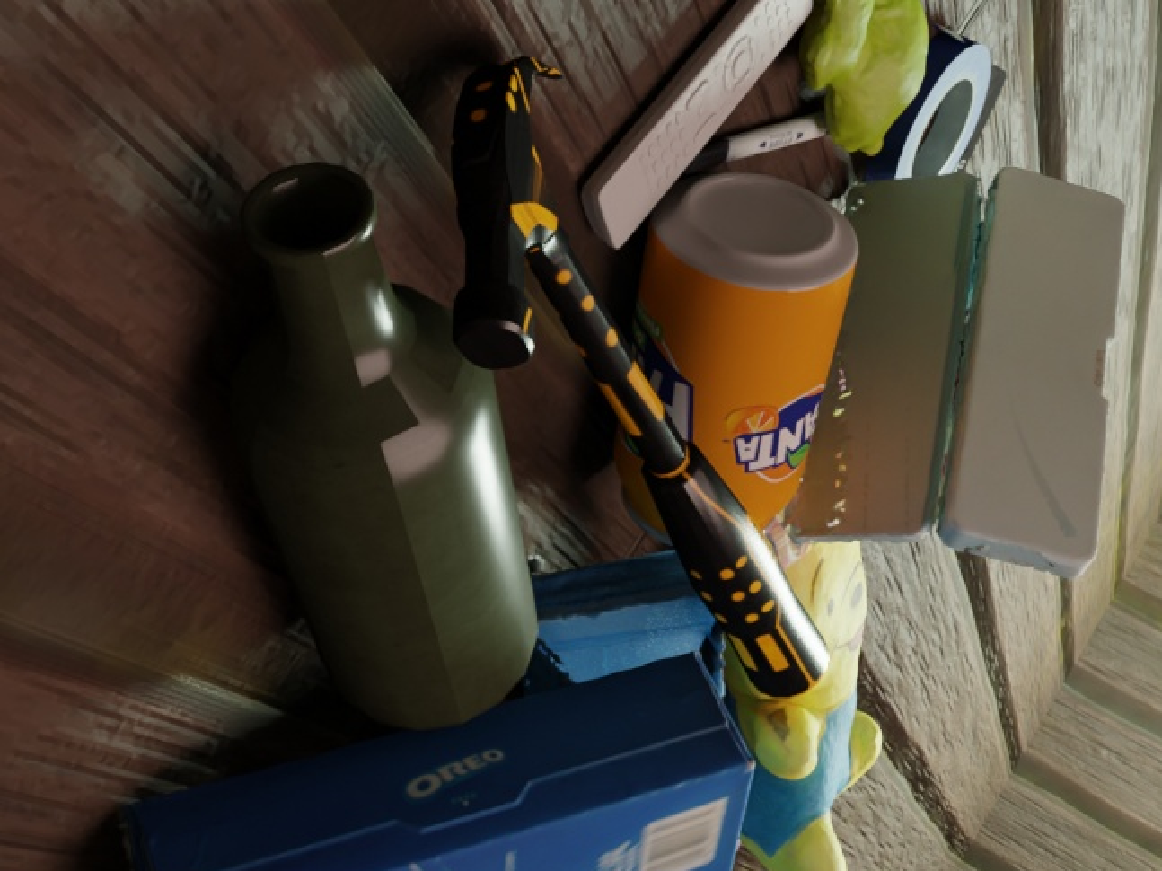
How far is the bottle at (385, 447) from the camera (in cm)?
47.0
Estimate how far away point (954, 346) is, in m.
0.704
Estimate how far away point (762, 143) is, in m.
0.669
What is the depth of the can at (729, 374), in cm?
65.1
